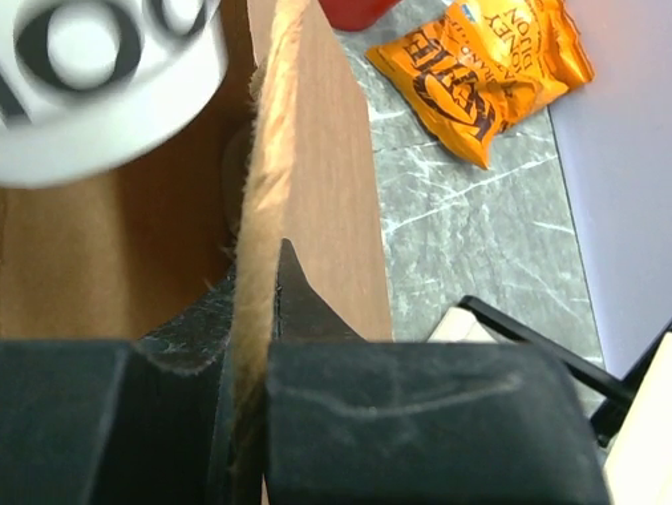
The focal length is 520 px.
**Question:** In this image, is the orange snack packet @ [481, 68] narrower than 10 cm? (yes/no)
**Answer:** No

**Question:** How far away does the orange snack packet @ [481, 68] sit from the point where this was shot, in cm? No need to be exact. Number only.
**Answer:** 52

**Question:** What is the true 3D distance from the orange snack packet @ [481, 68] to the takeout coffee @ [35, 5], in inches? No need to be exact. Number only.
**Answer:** 20

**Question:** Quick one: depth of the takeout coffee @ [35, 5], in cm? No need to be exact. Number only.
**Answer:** 7

